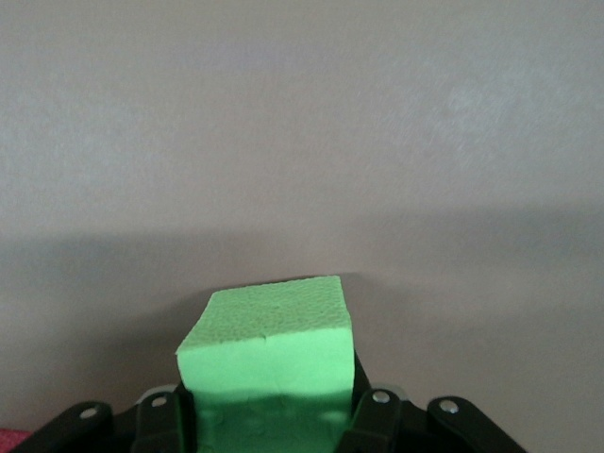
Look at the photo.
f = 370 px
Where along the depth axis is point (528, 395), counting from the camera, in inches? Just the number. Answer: 7.8
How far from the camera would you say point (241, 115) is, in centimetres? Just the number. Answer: 18.0
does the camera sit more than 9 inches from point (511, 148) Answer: nope
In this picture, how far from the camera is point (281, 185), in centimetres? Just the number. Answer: 18.5
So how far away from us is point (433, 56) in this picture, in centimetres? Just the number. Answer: 17.7
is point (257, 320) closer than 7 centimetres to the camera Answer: nope
